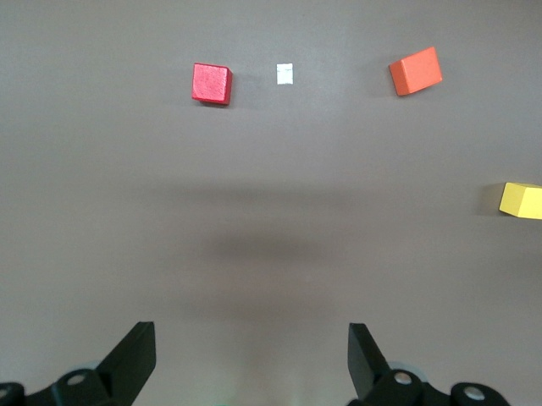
Now determine: pixel 213,362 or pixel 307,13, which is farther from the camera?
Answer:
Pixel 213,362
What depth does the camera see pixel 167,133 at? Report lengths in centimeters.
Answer:
52.9 centimeters
What's the distance to pixel 288,78 from the camera position? Report lengths in centimeters.
Answer:
50.9 centimeters
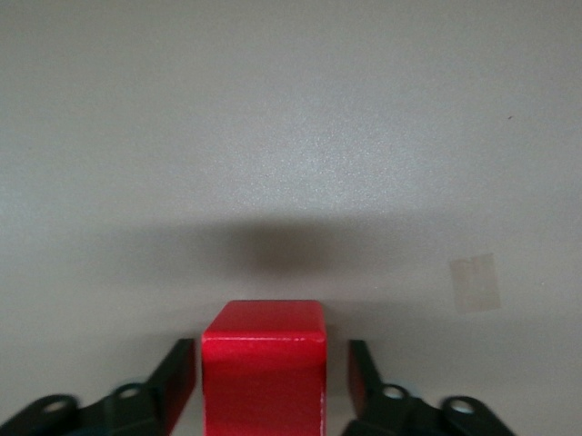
What depth does the camera see pixel 254,131 at? Report lengths in centimeters.
Answer:
18.5 centimeters
What's the distance to pixel 372,286 from the camera position? Report lengths in centimeters.
Answer:
18.8 centimeters
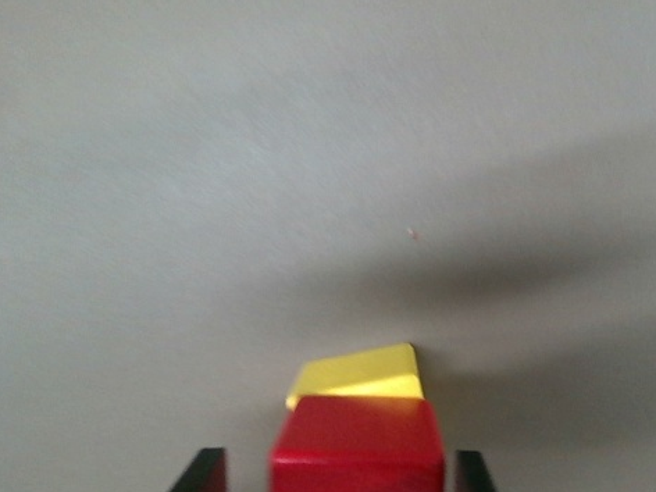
What depth does the camera see pixel 243,39 at? Report lengths in centimeters.
Answer:
23.8 centimeters
What's the distance to pixel 653,295 from the camera position? Report lengths in centimeters.
Answer:
22.8 centimeters
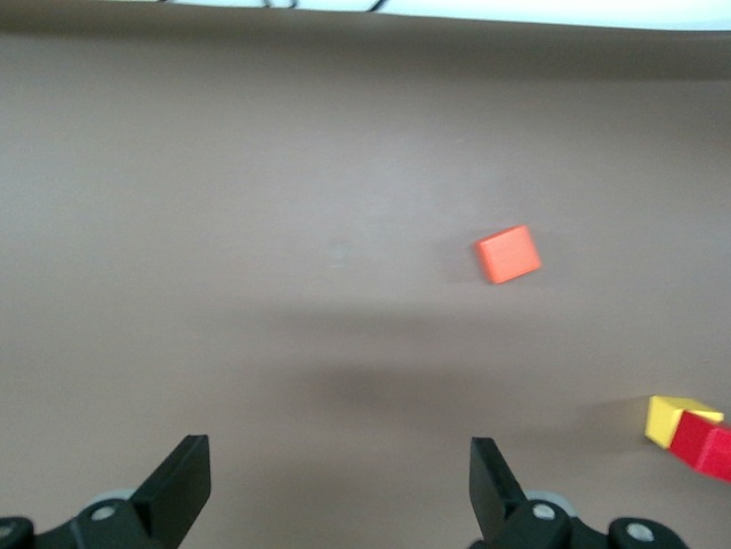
What depth does the camera see pixel 206,339 at? Report lengths in centimeters.
Answer:
55.0 centimeters
What's the distance to pixel 252,367 from the camera position? Report lengths in centimeters.
Answer:
55.0 centimeters
